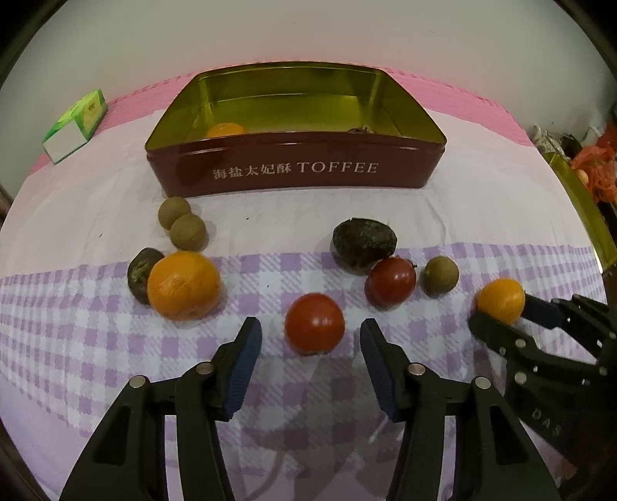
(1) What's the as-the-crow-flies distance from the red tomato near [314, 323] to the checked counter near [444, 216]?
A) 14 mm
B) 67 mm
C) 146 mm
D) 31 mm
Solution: C
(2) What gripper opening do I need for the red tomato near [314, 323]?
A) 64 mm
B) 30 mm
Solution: B
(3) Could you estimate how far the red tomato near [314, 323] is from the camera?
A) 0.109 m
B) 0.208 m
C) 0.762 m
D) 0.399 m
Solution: A
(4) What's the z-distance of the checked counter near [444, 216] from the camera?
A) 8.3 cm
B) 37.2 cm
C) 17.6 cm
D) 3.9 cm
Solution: C
